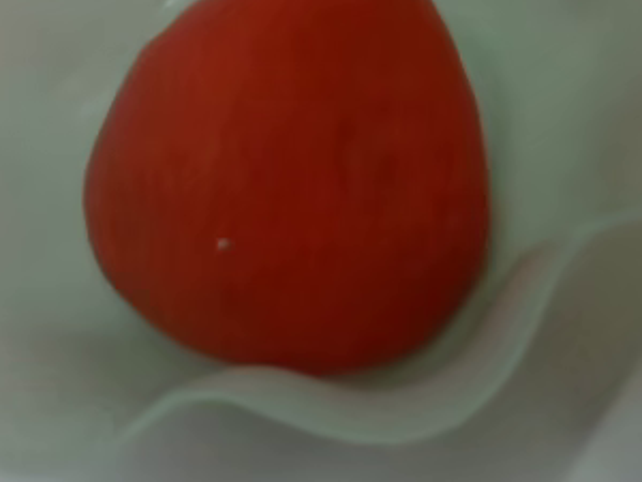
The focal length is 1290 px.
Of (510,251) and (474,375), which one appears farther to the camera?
(510,251)

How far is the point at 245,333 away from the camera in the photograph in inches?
9.38

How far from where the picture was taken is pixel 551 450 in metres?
0.257

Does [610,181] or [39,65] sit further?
[39,65]

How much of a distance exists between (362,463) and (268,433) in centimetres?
2.3

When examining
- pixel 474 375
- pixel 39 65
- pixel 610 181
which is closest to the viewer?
pixel 474 375

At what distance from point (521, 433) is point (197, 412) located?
0.073 metres

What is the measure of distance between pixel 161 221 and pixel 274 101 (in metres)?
0.031

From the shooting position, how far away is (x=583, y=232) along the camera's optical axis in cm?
26.7

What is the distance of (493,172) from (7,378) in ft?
0.379

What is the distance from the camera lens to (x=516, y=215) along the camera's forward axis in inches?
11.30

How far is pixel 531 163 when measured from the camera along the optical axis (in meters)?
0.295

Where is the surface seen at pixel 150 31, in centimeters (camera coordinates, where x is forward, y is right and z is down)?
(34.8, -4.5, -5.5)

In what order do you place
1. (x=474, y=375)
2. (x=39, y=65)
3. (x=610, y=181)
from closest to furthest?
1. (x=474, y=375)
2. (x=610, y=181)
3. (x=39, y=65)

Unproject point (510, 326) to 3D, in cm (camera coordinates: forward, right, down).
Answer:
(23.9, 3.5, 1.6)

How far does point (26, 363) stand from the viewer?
283 mm

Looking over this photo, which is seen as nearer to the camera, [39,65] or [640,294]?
[640,294]

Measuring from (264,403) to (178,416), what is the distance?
2.90 inches

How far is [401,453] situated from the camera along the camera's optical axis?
0.267 m

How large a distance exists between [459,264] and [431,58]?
0.041 m

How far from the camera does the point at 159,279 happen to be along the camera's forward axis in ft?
0.803

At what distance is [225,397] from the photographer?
0.721 ft

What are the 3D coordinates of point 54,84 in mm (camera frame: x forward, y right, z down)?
(336, -67, -40)
